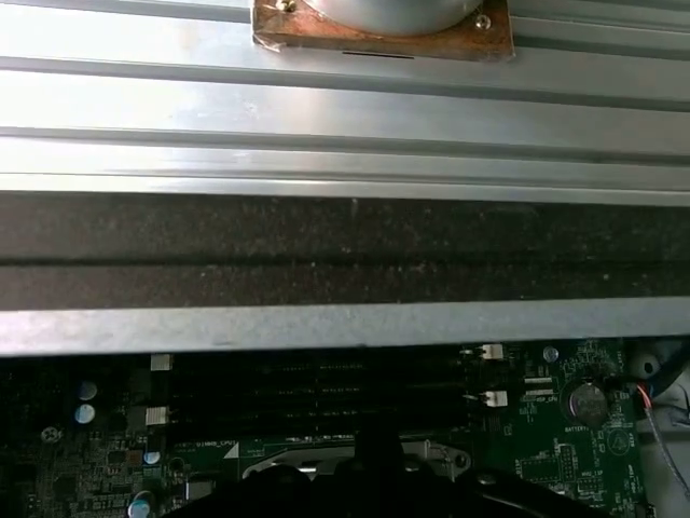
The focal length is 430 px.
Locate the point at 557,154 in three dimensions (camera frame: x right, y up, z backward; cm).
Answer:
(13.4, 6.9, -26.6)

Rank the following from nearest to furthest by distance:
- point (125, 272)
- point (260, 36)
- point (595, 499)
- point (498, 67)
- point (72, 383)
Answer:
point (125, 272)
point (72, 383)
point (595, 499)
point (260, 36)
point (498, 67)

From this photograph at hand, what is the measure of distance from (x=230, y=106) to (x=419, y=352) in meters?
0.168

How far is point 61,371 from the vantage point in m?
0.179

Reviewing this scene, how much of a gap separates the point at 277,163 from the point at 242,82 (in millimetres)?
52

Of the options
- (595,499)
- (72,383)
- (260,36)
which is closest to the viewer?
(72,383)

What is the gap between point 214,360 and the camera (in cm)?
18.8

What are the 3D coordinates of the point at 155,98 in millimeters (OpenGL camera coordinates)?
(-103, 91, -232)

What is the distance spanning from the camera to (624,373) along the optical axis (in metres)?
0.220

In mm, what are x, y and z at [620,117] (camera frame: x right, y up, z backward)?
(182, 97, -278)

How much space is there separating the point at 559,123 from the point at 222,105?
20.7 cm

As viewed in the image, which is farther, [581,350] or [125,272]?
[581,350]

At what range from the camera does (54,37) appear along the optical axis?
0.230 metres

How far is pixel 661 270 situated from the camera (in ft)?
0.197

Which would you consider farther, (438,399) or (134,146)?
(134,146)

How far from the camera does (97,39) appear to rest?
0.233 m

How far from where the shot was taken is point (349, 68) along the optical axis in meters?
0.252

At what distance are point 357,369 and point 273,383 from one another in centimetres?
3.8

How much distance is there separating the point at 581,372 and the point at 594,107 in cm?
17.4

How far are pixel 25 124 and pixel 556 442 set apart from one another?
0.313 m

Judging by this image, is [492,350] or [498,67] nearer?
[492,350]

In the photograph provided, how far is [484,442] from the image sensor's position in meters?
0.201

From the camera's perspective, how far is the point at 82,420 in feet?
0.561
